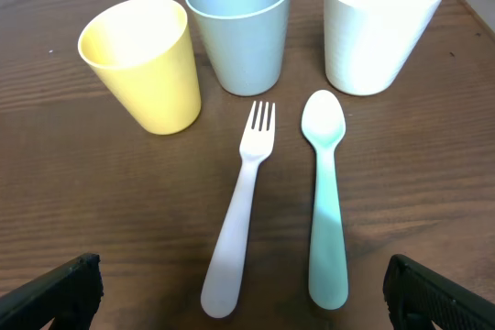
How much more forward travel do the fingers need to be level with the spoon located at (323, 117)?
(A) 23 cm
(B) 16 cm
(B)
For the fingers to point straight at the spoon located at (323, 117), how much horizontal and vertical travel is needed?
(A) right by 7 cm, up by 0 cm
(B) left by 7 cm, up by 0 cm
(A)
